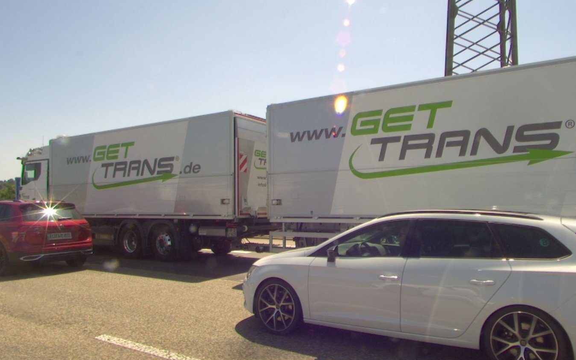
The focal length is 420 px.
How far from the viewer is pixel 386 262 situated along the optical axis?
4.17 meters

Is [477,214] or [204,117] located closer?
[477,214]

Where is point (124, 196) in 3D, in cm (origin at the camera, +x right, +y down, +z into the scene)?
(-461, 47, 1239)

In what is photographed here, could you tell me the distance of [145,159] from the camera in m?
11.8

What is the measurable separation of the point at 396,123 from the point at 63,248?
7.74m

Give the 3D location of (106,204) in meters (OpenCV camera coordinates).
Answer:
(-5.34, 0.72, 12.93)

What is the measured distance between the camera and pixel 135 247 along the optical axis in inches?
493

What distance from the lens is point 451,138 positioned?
23.6 feet

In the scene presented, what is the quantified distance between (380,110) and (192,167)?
5023mm

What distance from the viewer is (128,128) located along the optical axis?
1245cm

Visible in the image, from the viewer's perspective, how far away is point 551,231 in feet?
11.6

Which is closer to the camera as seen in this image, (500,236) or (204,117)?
(500,236)

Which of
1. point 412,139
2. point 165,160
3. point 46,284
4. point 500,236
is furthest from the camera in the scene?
point 165,160

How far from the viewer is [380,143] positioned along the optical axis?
789 centimetres

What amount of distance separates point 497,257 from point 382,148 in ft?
14.4

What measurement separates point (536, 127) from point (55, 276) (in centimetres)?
977

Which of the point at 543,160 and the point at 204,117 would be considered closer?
the point at 543,160

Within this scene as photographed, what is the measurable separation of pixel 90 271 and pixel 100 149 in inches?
173

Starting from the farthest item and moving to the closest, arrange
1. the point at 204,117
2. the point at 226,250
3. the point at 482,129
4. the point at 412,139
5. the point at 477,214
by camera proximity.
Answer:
the point at 226,250
the point at 204,117
the point at 412,139
the point at 482,129
the point at 477,214

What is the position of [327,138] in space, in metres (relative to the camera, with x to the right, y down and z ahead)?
(0.81, -0.81, 8.56)

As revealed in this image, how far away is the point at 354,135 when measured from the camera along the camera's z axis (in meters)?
8.23

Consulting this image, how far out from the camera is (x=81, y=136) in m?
13.8

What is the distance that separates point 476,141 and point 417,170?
1115mm
